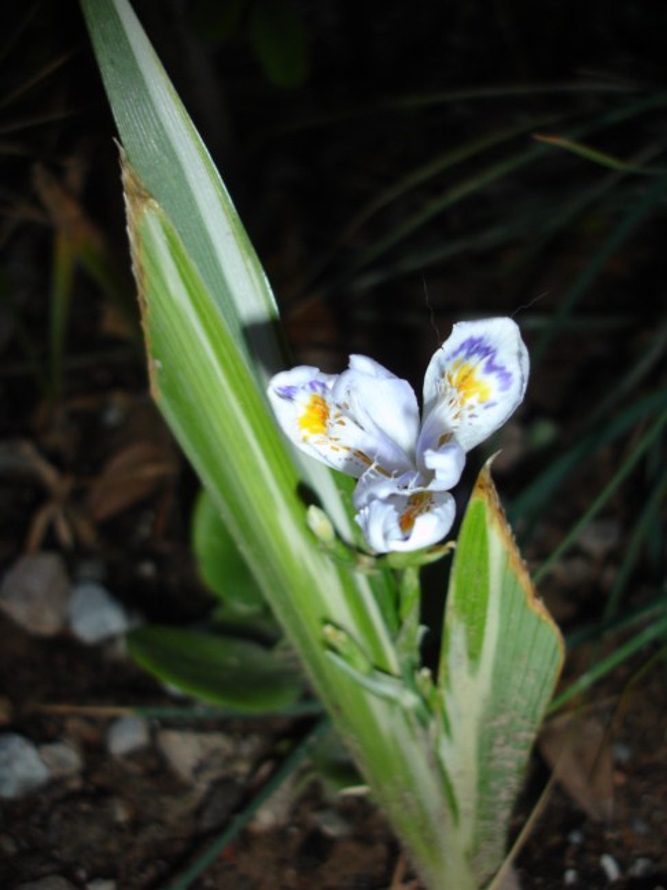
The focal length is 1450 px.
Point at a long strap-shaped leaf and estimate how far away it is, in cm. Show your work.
Pixel: (280, 529)
Opposite edges: (126, 177), (445, 886)
Span in the image = √((445 − 126)² + (886 − 177)²) = 777 px
Actual span ≈ 15.2 cm
Depth = focal length × actual span / span in the image = 1450 × 15.2 / 777 = 28.4 cm
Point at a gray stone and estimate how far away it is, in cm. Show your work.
Pixel: (96, 614)
Opposite edges: (73, 589), (115, 636)
Span in the image = √((115 − 73)² + (636 − 589)²) = 63 px
Actual span ≈ 1.7 cm
Depth = focal length × actual span / span in the image = 1450 × 1.7 / 63 = 39.1 cm
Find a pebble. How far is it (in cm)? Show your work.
Pixel: (209, 754)
Opposite edges: (161, 751), (257, 757)
Span in the image = √((257 − 161)² + (757 − 751)²) = 96 px
Actual span ≈ 2.4 cm
Depth = focal length × actual span / span in the image = 1450 × 2.4 / 96 = 36.2 cm
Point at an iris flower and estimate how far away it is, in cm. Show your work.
Pixel: (395, 429)
Opposite edges: (335, 467), (527, 357)
Span in the image = √((527 − 335)² + (467 − 357)²) = 221 px
Actual span ≈ 3.8 cm
Depth = focal length × actual span / span in the image = 1450 × 3.8 / 221 = 24.9 cm
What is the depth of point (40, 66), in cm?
34.0
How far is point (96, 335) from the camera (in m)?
0.522
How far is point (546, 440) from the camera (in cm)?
45.9
